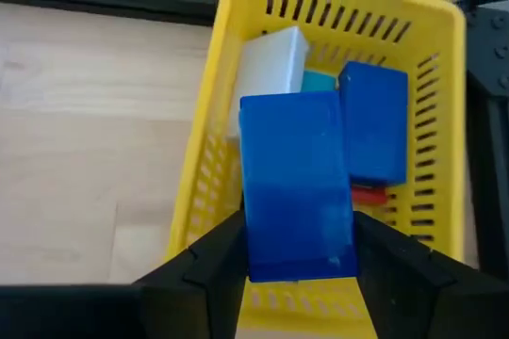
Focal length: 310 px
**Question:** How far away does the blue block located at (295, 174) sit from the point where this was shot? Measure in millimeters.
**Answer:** 99 mm

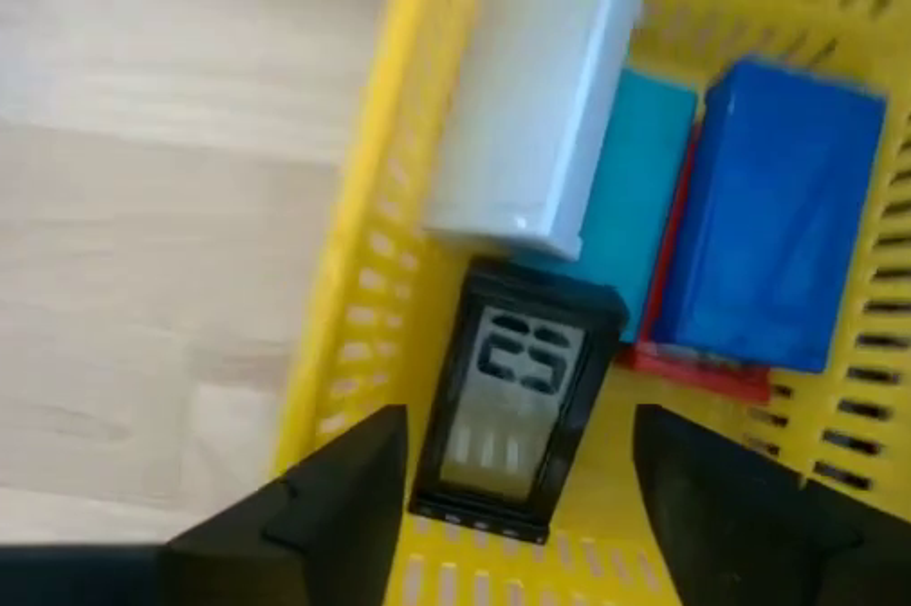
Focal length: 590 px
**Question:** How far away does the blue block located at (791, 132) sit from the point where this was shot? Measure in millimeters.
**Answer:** 123 mm

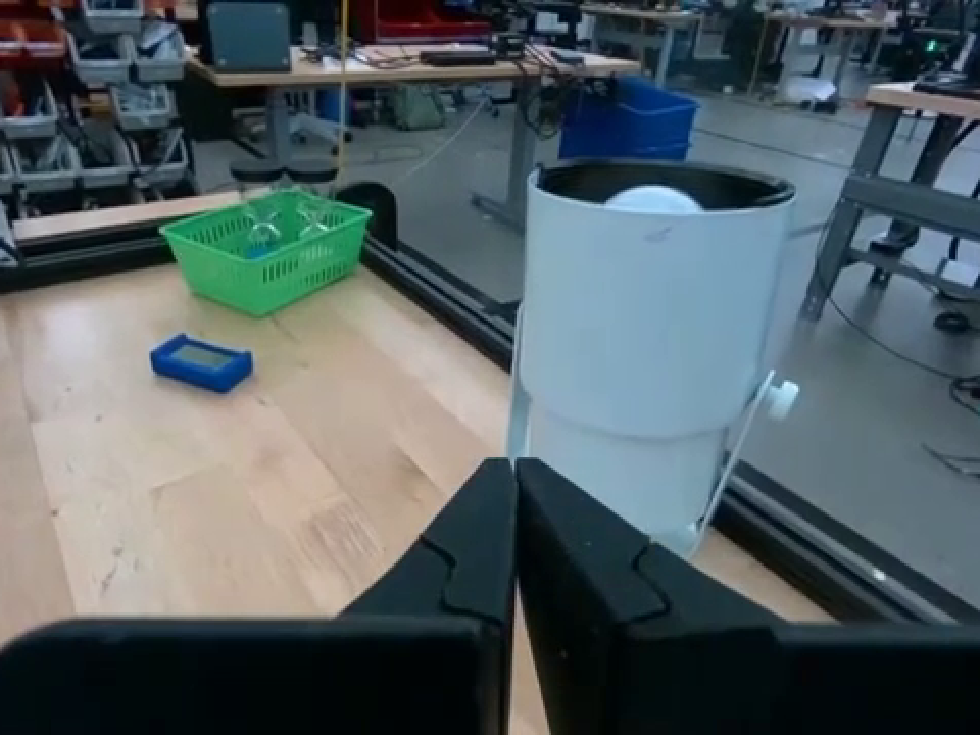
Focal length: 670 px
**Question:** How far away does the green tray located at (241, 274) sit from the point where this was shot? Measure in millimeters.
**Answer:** 525 mm

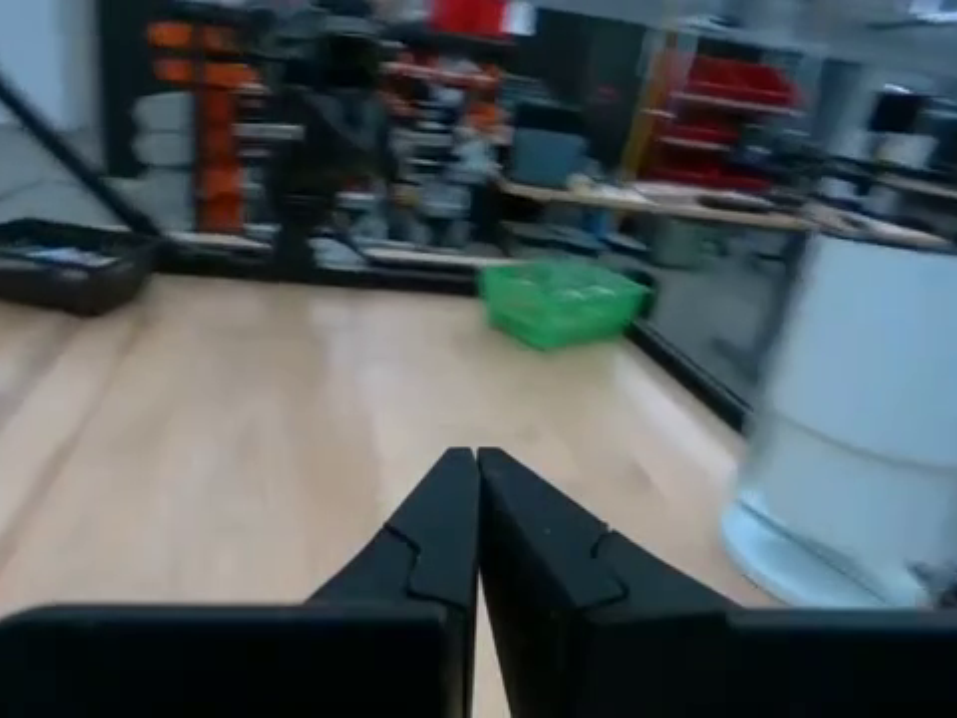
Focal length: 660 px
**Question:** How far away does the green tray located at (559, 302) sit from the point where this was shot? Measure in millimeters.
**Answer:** 618 mm

